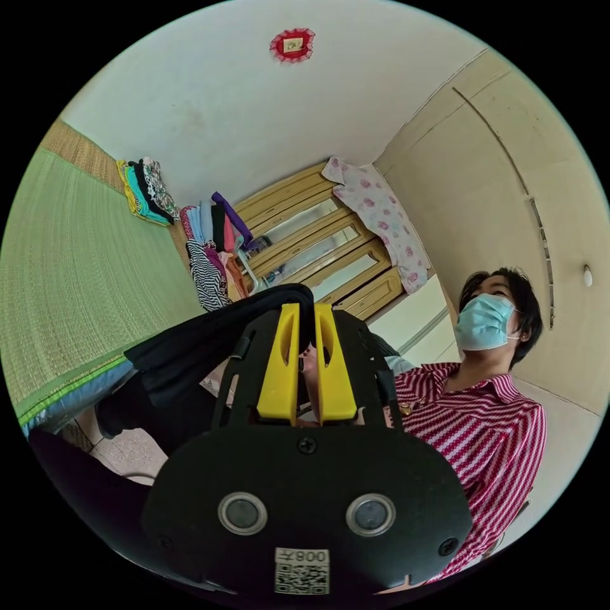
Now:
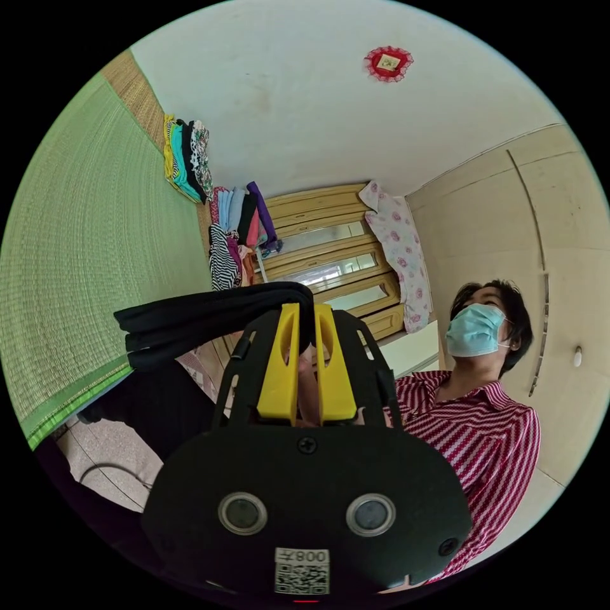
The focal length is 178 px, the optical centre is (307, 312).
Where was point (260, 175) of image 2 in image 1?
[220, 184]
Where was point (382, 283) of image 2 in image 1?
[369, 251]
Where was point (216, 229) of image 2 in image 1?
[192, 243]
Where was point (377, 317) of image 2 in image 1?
[373, 285]
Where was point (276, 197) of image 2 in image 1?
[244, 200]
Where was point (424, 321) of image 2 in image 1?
[422, 278]
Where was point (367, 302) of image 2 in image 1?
[360, 273]
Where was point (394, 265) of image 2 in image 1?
[375, 230]
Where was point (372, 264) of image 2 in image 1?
[354, 236]
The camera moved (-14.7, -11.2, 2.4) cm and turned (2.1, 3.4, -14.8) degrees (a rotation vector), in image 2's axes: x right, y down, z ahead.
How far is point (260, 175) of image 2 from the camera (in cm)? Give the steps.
Same point in image 1: (220, 184)
Lens distortion: too large to triangulate
Estimated depth ≈ 139.1 cm
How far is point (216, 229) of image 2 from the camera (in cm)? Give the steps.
Same point in image 1: (192, 243)
Lens distortion: too large to triangulate
Estimated depth ≈ 115.5 cm
